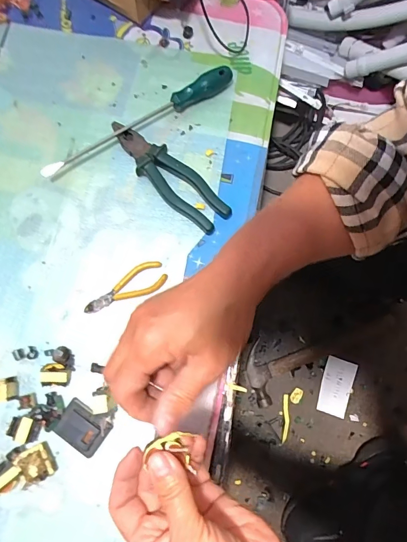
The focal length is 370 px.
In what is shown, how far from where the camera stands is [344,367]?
2.390ft

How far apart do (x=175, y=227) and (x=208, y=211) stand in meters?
0.048

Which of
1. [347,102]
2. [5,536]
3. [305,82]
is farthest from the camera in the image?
[347,102]

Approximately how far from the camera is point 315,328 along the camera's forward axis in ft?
2.455

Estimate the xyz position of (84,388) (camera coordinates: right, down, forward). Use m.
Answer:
(-0.140, 0.138, 0.436)

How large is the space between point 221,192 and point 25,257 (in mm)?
267

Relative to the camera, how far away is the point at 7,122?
1.692 ft

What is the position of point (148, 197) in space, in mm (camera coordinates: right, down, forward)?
(-73, -98, 491)

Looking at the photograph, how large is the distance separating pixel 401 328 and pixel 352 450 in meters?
0.249

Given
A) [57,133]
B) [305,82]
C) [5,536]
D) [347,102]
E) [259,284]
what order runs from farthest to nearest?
[347,102] > [305,82] > [57,133] > [5,536] > [259,284]

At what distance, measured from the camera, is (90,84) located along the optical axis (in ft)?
1.737

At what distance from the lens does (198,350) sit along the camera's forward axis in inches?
9.47

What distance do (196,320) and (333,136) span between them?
174 mm

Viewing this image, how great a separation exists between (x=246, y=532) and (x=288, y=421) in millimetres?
493

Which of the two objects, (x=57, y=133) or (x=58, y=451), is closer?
(x=58, y=451)

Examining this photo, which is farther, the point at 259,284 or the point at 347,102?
the point at 347,102

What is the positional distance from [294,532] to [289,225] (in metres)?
0.620

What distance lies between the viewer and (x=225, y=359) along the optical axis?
0.246 meters

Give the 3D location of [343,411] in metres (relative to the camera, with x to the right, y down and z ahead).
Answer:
(0.271, 0.272, 0.718)

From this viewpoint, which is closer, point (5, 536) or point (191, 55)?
point (5, 536)

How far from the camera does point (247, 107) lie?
0.535m

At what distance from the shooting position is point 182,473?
0.810 ft

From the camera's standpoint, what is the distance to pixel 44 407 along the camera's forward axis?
17.00 inches
